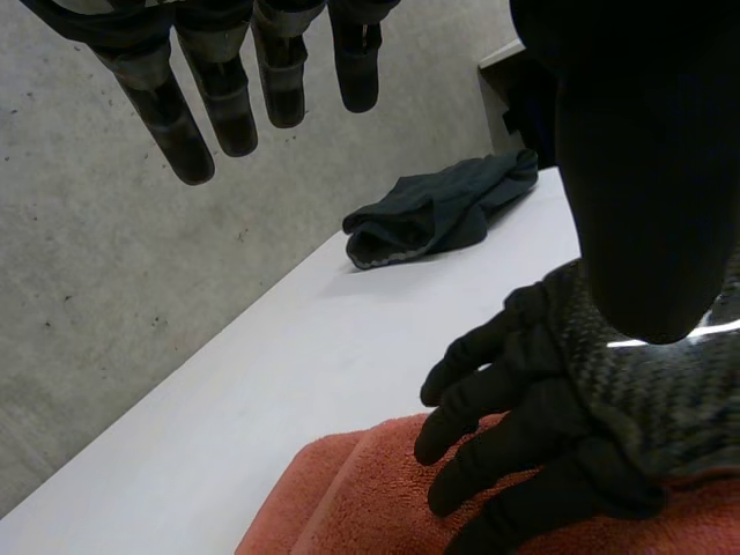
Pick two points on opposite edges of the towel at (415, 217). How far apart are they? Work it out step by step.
Actual size ≈ 25.8 cm
Edges: (351, 235), (532, 185)
Size in the image = √((532 - 351)² + (235 - 185)²) = 188 px
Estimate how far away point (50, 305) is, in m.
0.564
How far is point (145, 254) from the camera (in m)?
0.659
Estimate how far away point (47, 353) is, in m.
0.556
